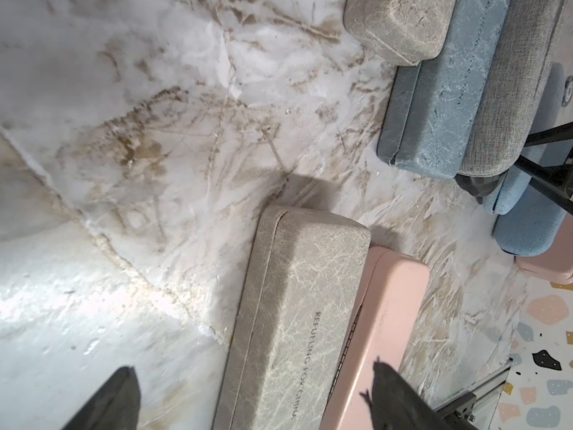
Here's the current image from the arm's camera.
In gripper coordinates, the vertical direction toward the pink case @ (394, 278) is down.
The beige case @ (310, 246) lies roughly 86 mm from the fingertips.
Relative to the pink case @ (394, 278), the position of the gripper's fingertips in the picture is lower.
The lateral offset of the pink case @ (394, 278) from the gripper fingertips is 103 mm right.
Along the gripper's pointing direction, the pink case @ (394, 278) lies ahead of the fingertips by 125 mm.
